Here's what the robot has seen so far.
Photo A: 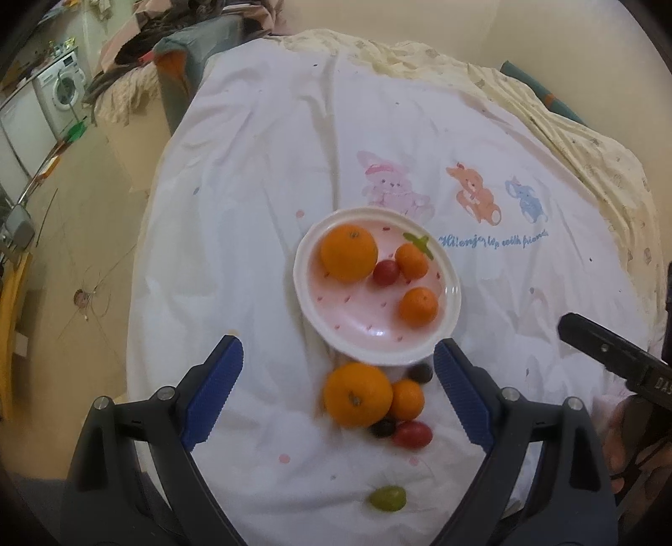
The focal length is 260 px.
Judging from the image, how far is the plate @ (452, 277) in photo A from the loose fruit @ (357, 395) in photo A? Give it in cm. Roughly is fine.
19
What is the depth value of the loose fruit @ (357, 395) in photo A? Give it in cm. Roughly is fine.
20
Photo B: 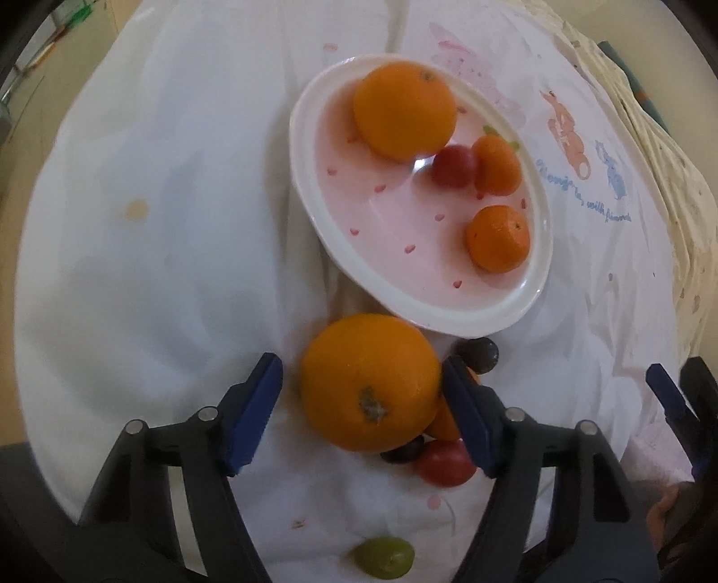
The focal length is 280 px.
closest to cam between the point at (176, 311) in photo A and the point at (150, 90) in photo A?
point at (176, 311) in photo A
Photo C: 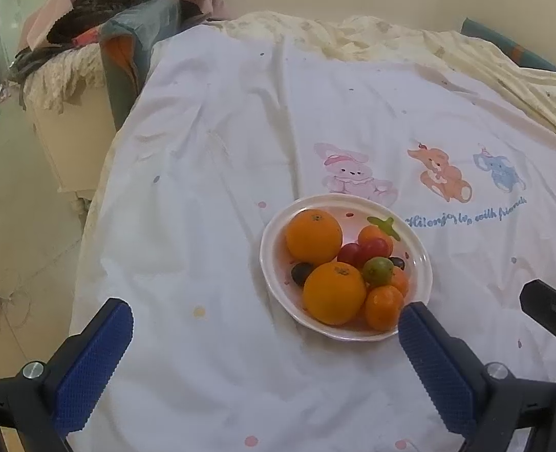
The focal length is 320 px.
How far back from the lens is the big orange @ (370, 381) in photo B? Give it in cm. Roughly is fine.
9
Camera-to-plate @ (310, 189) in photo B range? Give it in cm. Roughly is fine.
12
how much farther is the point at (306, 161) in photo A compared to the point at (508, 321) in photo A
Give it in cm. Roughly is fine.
7
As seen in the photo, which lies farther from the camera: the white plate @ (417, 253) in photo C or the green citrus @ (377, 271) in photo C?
white plate
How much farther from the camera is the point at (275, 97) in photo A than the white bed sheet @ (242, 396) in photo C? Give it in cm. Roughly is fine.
21
